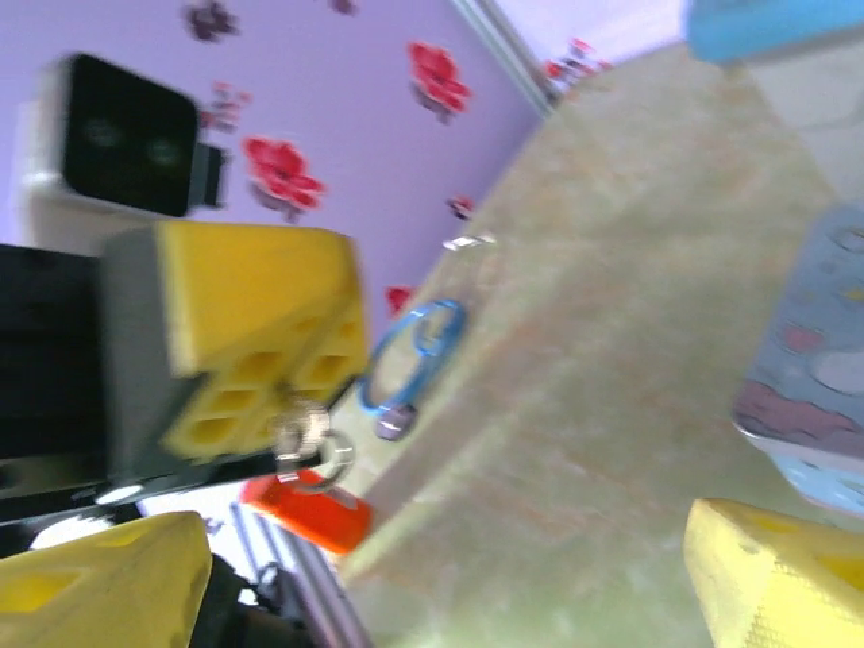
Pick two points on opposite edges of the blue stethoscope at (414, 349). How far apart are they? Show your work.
Real size ≈ 15.9 cm
Edge pixels: (376, 416), (444, 298)
Size in pixels = √((444 - 376)² + (416 - 298)²) = 136 px
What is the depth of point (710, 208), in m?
0.423
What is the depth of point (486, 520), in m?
0.390
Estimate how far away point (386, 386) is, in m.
0.615
